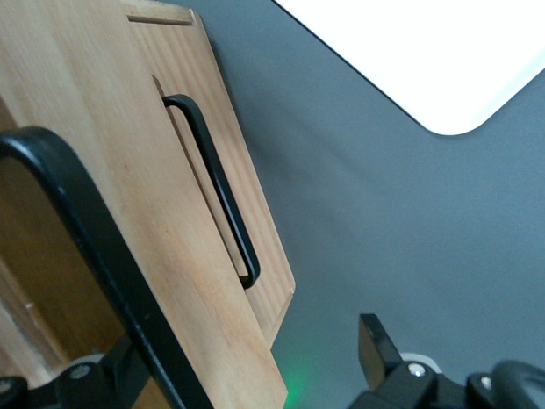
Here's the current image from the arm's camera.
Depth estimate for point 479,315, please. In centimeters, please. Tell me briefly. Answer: Depth: 37.3 centimetres.
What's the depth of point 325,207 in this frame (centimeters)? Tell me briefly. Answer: Looks like 38.3 centimetres.
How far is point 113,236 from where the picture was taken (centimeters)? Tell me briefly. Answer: It's 10.6 centimetres away.
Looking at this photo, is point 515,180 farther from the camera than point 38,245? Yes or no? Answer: yes
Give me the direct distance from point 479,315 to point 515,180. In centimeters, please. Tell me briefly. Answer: Around 16.2 centimetres, point to point.
